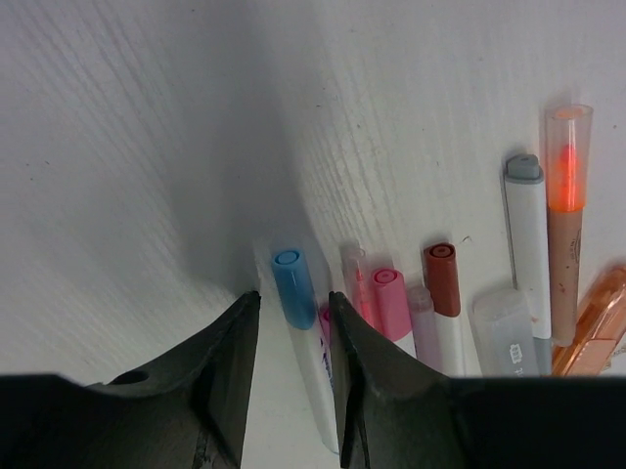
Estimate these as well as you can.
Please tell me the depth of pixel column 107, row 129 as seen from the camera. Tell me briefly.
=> Depth: 11.1 cm.
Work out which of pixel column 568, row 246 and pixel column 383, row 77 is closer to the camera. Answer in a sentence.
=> Pixel column 383, row 77 is nearer the lens.
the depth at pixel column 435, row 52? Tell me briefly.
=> 11.7 cm from the camera.
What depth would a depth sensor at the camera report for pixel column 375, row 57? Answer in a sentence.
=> That's 11.5 cm.
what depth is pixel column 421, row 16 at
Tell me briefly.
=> Roughly 11.2 cm.
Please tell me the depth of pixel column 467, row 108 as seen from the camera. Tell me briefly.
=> Roughly 12.8 cm from the viewpoint.
